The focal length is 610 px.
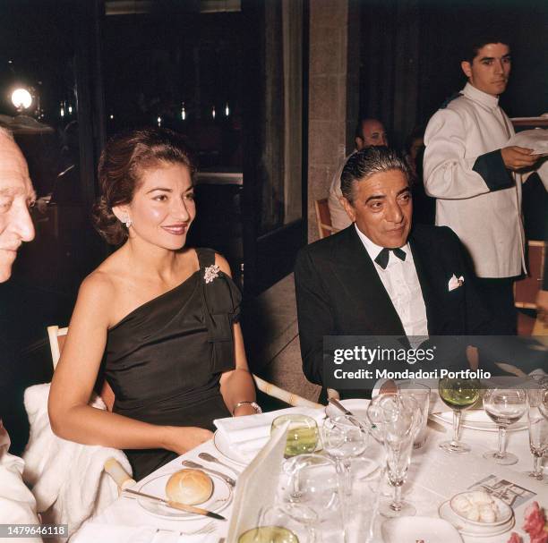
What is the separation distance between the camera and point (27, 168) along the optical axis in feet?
4.70

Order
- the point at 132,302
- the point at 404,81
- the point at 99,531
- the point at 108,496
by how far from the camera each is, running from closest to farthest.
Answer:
the point at 99,531 → the point at 108,496 → the point at 132,302 → the point at 404,81

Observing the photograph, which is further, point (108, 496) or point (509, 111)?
point (509, 111)

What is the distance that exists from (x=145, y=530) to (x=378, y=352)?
1288 mm

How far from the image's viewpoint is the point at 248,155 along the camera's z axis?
5059 mm

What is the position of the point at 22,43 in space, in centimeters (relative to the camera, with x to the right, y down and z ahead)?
(-141, -128, 342)

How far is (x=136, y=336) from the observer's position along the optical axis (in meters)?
2.00

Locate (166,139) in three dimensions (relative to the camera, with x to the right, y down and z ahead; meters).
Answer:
(-0.36, -0.44, 2.02)

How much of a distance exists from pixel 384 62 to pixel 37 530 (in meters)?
8.31

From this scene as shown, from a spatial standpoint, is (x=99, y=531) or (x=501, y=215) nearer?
(x=99, y=531)

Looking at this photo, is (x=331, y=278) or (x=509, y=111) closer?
(x=331, y=278)

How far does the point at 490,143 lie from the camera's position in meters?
3.24

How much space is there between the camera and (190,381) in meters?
2.10

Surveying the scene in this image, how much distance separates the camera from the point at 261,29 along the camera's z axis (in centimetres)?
526

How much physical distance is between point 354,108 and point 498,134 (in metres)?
3.13

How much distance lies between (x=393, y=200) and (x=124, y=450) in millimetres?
1247

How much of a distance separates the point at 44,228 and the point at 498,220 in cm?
317

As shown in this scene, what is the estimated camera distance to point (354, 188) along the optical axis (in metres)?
2.21

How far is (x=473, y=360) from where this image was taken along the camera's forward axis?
238 cm

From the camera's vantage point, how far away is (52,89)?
3635mm

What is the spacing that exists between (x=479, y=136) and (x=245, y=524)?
2.78 metres

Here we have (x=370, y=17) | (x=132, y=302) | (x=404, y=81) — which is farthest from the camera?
(x=404, y=81)

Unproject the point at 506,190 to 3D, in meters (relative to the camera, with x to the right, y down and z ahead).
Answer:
(1.24, -0.43, 3.24)
